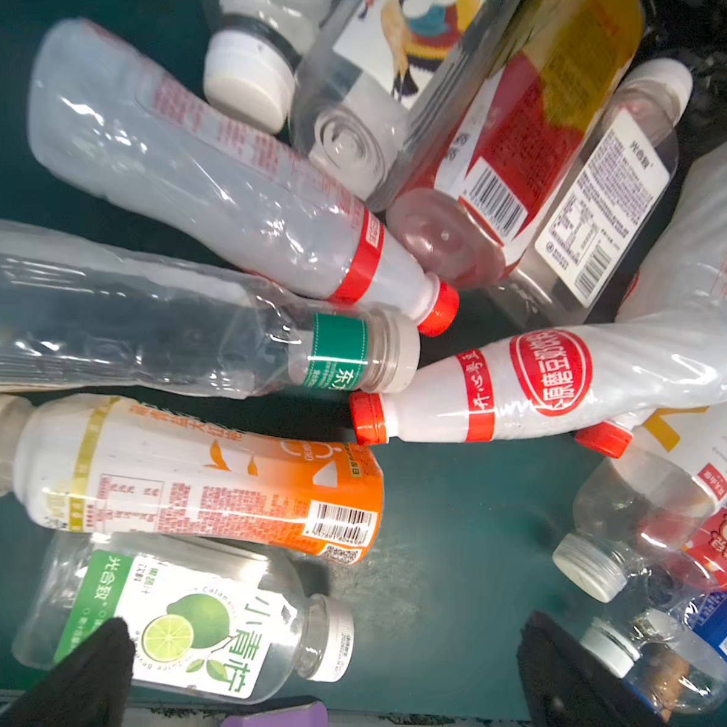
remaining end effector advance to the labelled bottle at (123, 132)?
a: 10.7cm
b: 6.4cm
a
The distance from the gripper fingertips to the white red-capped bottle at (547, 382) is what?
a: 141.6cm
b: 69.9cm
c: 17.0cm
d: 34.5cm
c
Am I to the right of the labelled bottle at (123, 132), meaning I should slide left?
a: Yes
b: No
a
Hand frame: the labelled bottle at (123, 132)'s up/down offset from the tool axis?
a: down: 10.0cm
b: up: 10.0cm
b
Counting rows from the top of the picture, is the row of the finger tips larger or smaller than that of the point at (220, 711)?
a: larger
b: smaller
b
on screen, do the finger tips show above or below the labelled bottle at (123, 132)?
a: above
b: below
b
